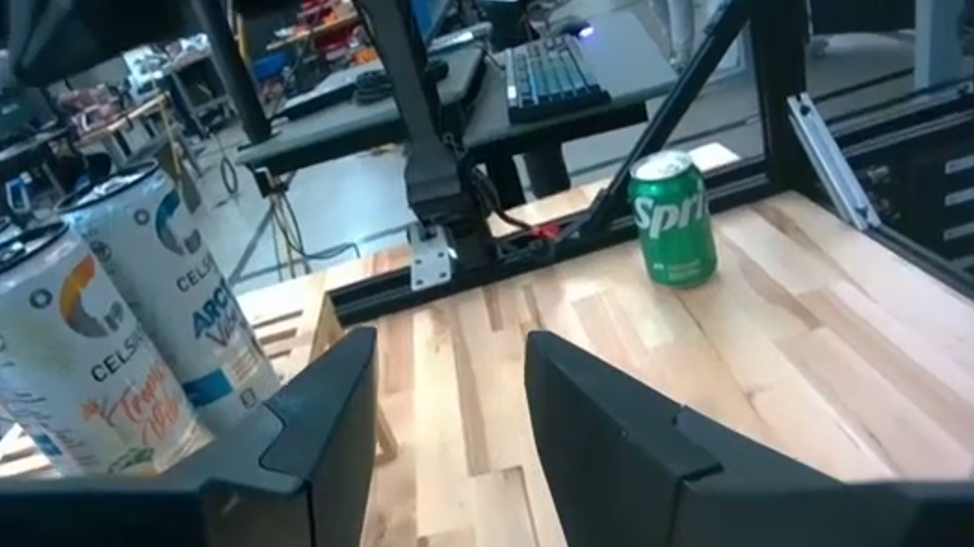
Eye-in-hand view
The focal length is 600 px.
Prompt: Tell me how long the green can at pixel (666, 190) is, end to end.
Response: About 13.0 cm.

Prompt: Camera-to-silver can at pixel (39, 306) range?
Response: About 23.3 cm.

Prompt: In this picture, how far from the camera is the green can at pixel (666, 190)?
Response: About 54.4 cm.

